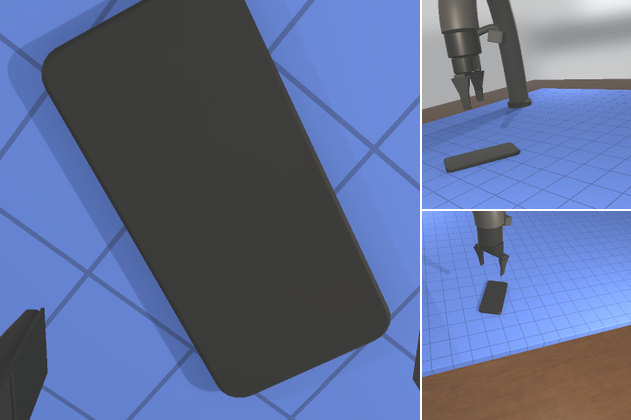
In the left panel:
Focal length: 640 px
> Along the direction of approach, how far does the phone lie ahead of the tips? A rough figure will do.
4 inches from the fingertips.
